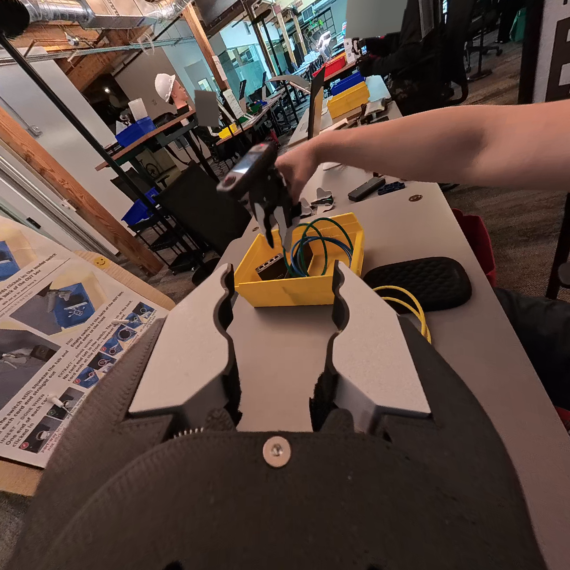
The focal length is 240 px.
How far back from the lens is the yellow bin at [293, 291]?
0.528m.
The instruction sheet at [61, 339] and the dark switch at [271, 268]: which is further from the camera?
The dark switch.
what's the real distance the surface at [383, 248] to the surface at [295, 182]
0.300m.
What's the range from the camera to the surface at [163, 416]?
0.061m.
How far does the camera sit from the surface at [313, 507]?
0.043m.
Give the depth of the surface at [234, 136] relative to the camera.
3.759m.
